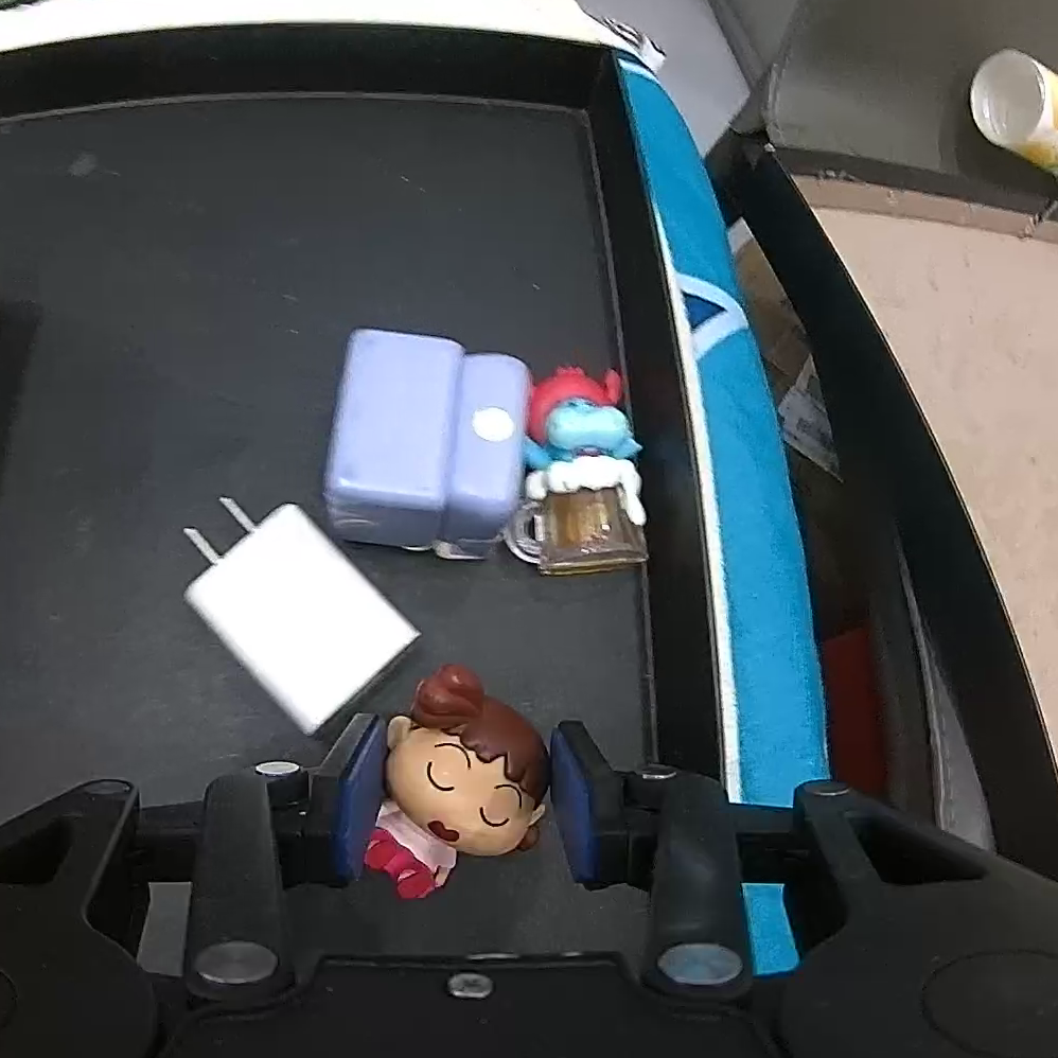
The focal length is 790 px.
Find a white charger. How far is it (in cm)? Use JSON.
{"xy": [285, 599], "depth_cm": 19.0}
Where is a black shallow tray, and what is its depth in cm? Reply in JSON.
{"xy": [191, 250], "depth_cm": 23.5}
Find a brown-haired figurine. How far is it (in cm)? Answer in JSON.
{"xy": [468, 772], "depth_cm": 13.0}
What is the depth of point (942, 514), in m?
0.242
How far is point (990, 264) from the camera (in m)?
0.354
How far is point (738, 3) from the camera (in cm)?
103.7
